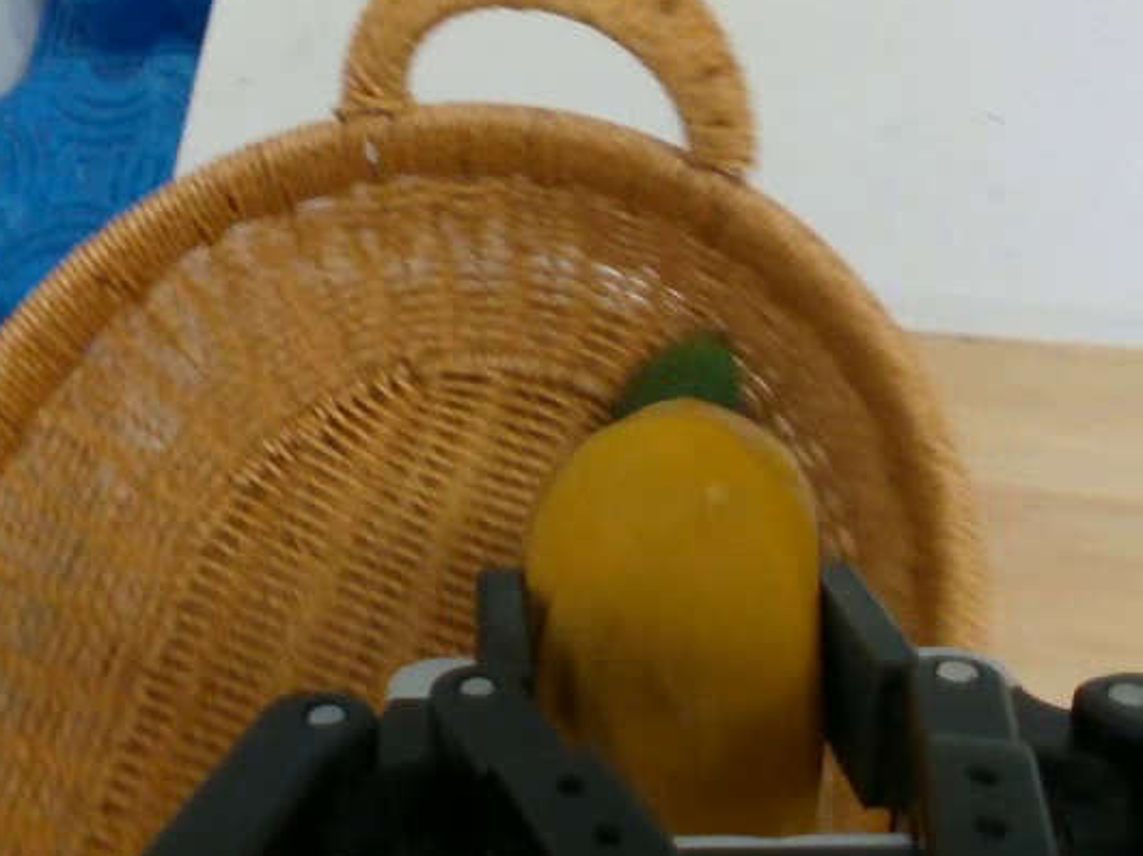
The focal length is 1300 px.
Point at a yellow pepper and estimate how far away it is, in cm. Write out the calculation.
Position in the image: (680, 617)
Edges: (527, 588), (818, 581)
Span in pixels = sqrt((818 - 527)^2 + (588 - 581)^2) = 291 px
Real span: about 4.0 cm
Distance = focal length * real span / span in pixels = 1300 * 4.0 / 291 = 17.9 cm
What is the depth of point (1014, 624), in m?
0.346
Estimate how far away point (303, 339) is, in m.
0.396
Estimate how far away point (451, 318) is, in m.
0.394
